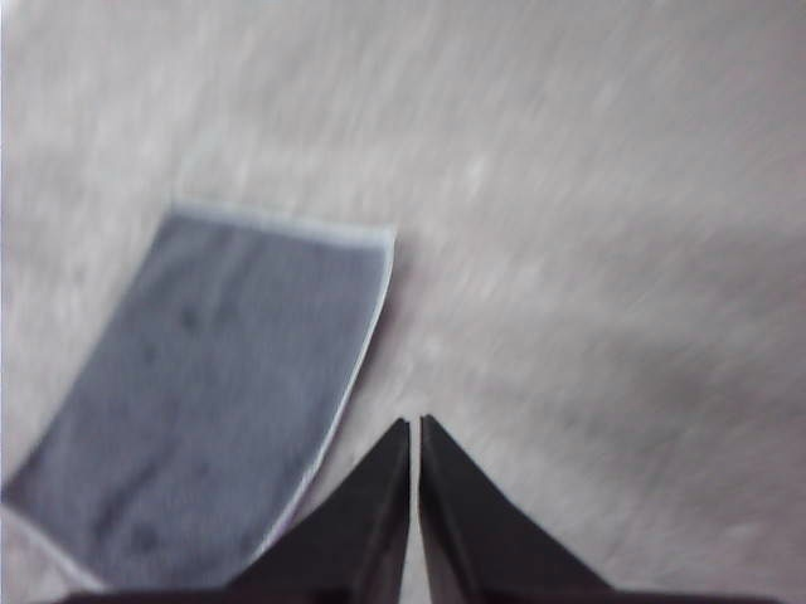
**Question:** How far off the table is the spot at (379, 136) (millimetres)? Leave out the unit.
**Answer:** 0

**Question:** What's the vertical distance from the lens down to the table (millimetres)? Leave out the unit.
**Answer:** 269

